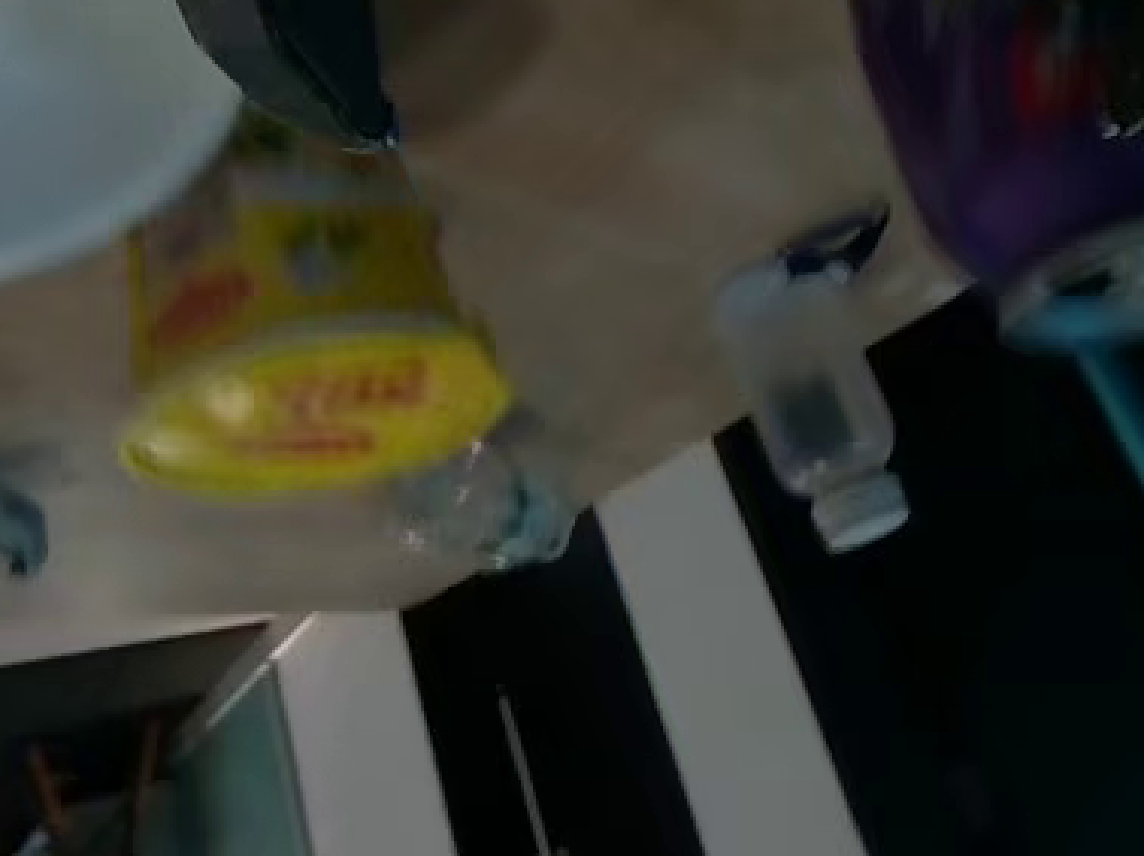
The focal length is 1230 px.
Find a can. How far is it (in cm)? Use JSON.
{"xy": [310, 355], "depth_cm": 26.4}
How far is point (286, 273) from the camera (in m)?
0.274
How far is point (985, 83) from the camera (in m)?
0.200
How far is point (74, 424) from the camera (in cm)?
48.2
